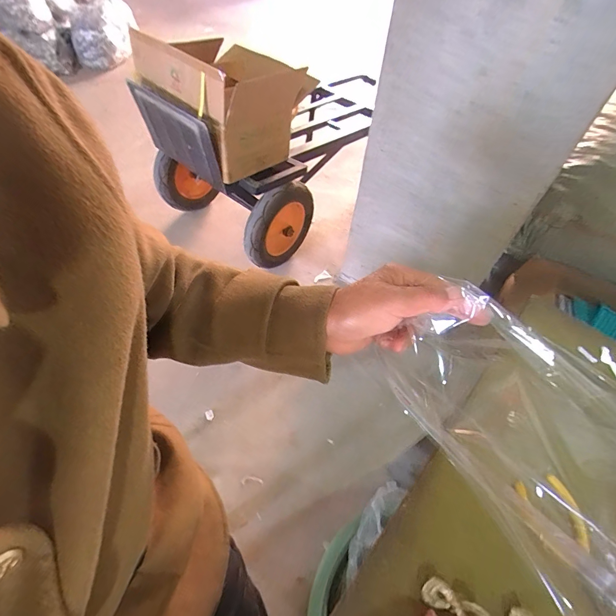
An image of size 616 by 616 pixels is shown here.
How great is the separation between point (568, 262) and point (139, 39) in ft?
4.384

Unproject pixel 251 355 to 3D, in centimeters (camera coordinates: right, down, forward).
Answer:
(-5.2, 4.3, 32.0)

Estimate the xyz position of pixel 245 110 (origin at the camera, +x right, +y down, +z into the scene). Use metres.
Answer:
(-0.210, -0.664, 1.182)

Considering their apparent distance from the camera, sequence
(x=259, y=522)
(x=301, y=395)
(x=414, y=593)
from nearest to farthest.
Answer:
(x=414, y=593) < (x=259, y=522) < (x=301, y=395)

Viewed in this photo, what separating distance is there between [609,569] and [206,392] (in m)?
1.029

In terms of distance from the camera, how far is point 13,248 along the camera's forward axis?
167mm

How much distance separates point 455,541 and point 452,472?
0.057 m

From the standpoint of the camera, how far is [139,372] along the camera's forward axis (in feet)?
0.750

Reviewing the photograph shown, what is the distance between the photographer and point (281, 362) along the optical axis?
1.061 feet

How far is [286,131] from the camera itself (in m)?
1.125

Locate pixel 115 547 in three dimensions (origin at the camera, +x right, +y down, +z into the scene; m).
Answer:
(-0.126, 0.157, 0.230)

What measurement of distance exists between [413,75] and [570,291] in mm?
849

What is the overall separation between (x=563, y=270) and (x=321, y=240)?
0.873 metres

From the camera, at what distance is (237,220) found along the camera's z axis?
63.44 inches

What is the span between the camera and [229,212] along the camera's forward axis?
162.0 centimetres

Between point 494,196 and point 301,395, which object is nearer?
point 494,196

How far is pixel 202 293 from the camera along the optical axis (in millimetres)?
322

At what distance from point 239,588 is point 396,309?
0.431 m

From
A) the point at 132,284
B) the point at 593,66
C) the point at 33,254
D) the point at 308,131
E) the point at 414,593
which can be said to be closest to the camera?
the point at 33,254

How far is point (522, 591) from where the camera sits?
301mm

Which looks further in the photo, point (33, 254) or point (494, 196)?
point (494, 196)

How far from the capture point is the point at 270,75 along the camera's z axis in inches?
44.11

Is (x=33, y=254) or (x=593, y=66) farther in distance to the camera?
(x=593, y=66)
